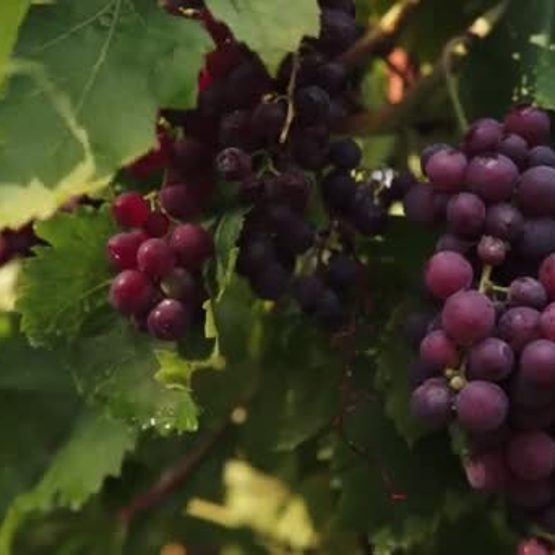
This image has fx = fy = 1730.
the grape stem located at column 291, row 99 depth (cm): 58.5
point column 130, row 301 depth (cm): 58.9
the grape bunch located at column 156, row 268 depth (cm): 58.8
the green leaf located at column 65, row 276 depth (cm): 60.1
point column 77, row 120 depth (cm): 56.1
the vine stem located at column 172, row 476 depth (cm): 78.3
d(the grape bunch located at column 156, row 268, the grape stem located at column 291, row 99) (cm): 7.3
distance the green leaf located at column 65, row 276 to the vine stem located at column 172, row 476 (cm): 20.3
